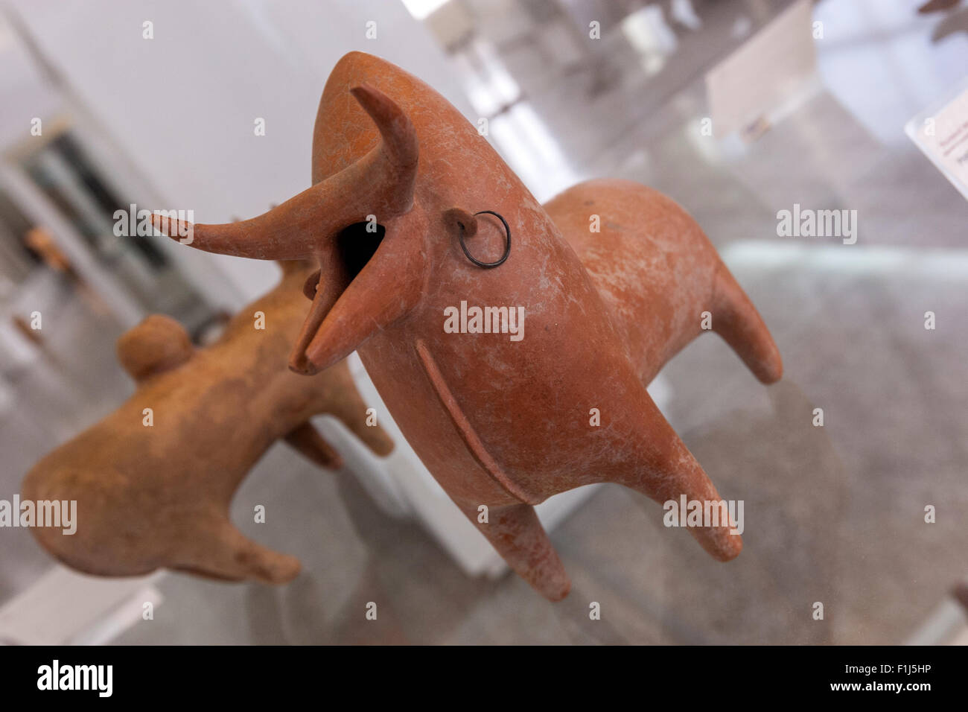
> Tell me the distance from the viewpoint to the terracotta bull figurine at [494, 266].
It's 0.326 metres away.
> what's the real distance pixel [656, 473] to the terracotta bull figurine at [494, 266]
My estimate is 0.116 metres.
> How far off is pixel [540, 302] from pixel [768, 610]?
0.217 metres
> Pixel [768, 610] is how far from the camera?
0.449 metres from the camera.
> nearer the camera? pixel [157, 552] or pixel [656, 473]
Going with pixel [656, 473].
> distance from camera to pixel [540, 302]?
Pixel [540, 302] sits about 0.334 metres away.
